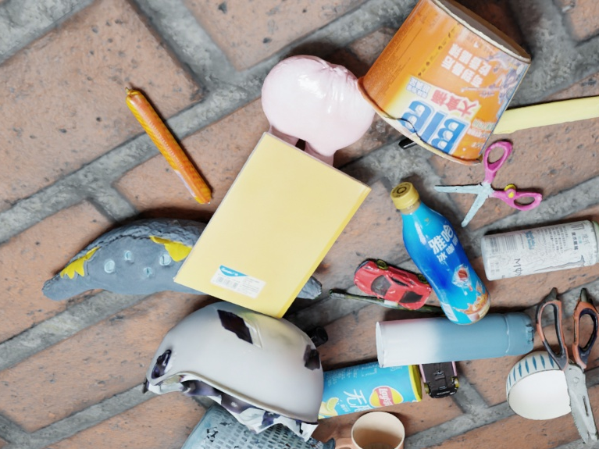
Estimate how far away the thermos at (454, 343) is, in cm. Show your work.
Opposite edges: (376, 345), (534, 332)
Real size parallel to the image plane ≈ 21.8 cm
Size in the image = sqrt((534 - 376)^2 + (345 - 332)^2) = 159 px
Focal length ≈ 720 px
Depth = focal length * real size / size in the image = 720 * 21.8 / 159 = 98.7 cm
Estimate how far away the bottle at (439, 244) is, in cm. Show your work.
Opposite edges: (397, 185), (478, 321)
Real size parallel to the image plane ≈ 19.9 cm
Size in the image = sqrt((478 - 397)^2 + (321 - 185)^2) = 158 px
Depth = focal length * real size / size in the image = 720 * 19.9 / 158 = 90.7 cm
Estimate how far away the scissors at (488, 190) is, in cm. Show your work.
Opposite edges: (438, 191), (509, 141)
Real size parallel to the image plane ≈ 10.5 cm
Size in the image = sqrt((509 - 438)^2 + (191 - 141)^2) = 87 px
Depth = focal length * real size / size in the image = 720 * 10.5 / 87 = 86.9 cm
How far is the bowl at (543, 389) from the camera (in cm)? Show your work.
Opposite edges: (538, 350), (538, 420)
Real size parallel to the image plane ≈ 10.4 cm
Size in the image = 420 - 350 = 70 px
Depth = focal length * real size / size in the image = 720 * 10.4 / 70 = 107.0 cm
